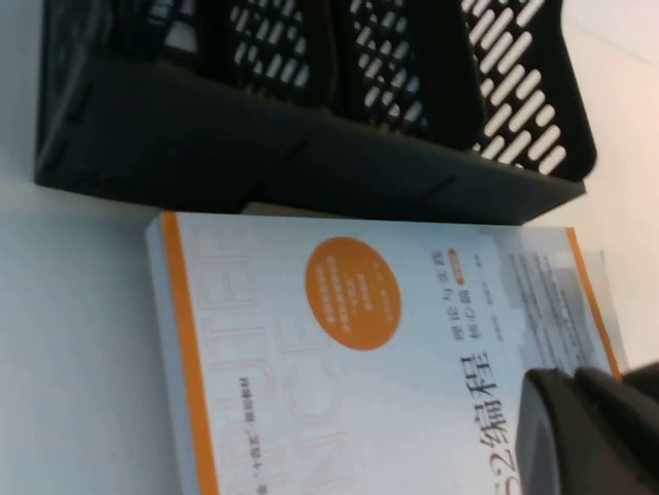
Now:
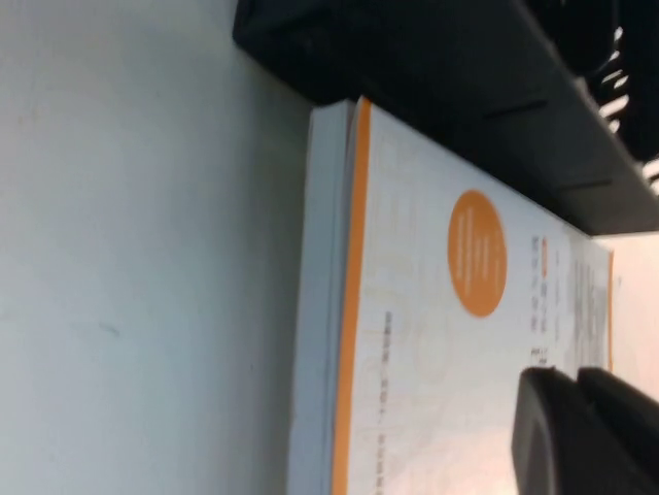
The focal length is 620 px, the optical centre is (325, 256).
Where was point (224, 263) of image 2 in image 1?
[104, 367]
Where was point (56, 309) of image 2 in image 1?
out of view
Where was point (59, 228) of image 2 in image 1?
out of view
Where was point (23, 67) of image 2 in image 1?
out of view
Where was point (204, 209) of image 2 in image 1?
[72, 326]
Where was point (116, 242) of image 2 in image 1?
out of view
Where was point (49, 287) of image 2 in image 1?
out of view
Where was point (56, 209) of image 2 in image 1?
out of view
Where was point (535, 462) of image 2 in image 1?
on the gripper
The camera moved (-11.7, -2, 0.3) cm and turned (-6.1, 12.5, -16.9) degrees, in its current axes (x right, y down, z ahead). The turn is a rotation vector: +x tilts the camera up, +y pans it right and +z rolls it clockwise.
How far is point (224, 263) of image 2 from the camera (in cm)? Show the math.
Match in image 1: (104, 367)
Lens distortion: small
Without the rotation = (104, 367) rotated by (6.1, -12.5, 16.9) degrees = (-76, 212)
Parallax in x = -76 - 224 = -300 px
Pixels from centre = -76 - 325 = -401 px
Depth = (focal length * move right - pixels from centre * move ahead) / parallax = (620 * (-11.7) - (-401) * 0.3) / (-300) = (-7254 - (-120.3)) / (-300) = -7133.7 / (-300) = 23.8 cm
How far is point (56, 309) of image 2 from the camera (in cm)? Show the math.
Match in image 1: out of view, so can't triangulate
Depth by eye ≈ 18.5 cm
